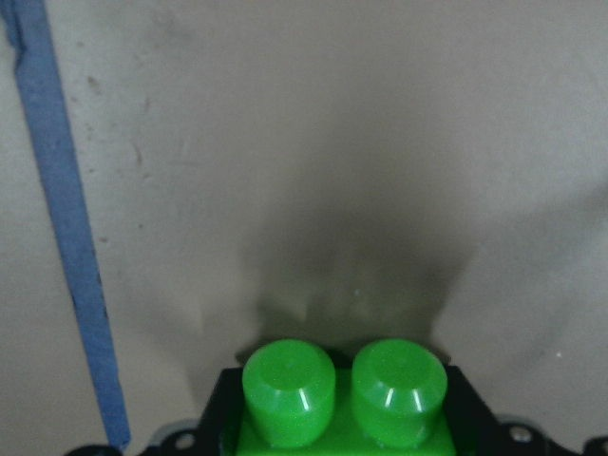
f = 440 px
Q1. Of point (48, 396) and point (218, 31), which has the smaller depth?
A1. Point (218, 31).

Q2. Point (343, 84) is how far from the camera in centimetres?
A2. Approximately 9.6 centimeters.

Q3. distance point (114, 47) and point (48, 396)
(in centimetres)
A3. Approximately 13.7 centimeters.

